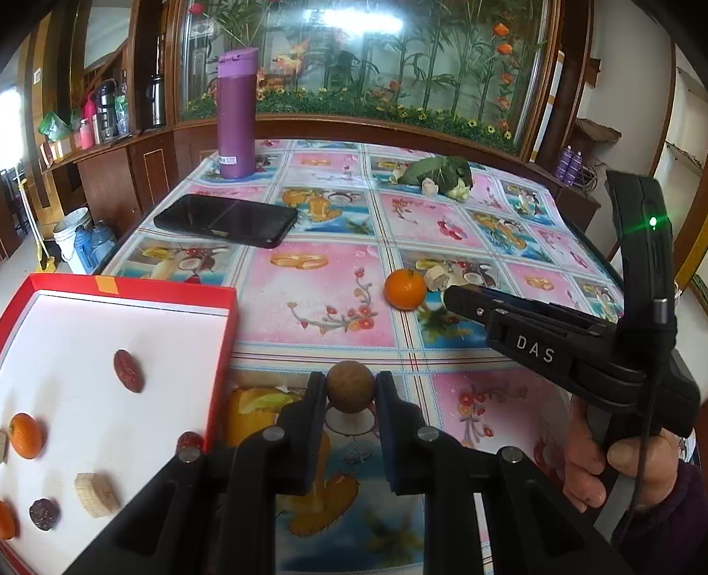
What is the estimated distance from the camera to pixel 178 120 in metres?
0.98

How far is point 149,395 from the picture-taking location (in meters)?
0.13

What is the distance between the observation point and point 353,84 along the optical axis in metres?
1.05

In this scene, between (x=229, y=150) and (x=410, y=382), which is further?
(x=229, y=150)

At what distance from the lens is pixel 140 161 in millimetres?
954

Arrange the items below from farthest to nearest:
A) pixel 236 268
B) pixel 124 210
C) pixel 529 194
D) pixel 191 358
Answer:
pixel 124 210 → pixel 529 194 → pixel 236 268 → pixel 191 358

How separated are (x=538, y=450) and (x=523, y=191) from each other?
0.57 meters

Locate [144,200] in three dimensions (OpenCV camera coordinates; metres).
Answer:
(-1.060, -0.471, 1.085)

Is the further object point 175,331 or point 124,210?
point 124,210

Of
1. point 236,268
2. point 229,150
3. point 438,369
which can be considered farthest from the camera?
point 229,150

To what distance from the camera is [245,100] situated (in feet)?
1.09

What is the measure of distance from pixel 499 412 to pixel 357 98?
4.398 ft

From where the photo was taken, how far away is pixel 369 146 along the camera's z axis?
527 mm

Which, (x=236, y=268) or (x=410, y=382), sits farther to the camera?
(x=236, y=268)

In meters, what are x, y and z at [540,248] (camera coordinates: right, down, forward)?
(0.302, -0.068, 0.380)

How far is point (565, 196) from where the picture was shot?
3.728ft

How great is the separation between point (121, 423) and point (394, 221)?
346 millimetres

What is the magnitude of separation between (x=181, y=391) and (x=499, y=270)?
0.34m

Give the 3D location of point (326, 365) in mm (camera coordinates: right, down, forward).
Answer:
(-18, 52, 183)

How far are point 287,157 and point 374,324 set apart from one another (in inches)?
16.00

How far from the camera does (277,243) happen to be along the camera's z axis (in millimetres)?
273

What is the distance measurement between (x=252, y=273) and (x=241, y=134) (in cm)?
27.2

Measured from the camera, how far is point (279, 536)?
9.6 centimetres
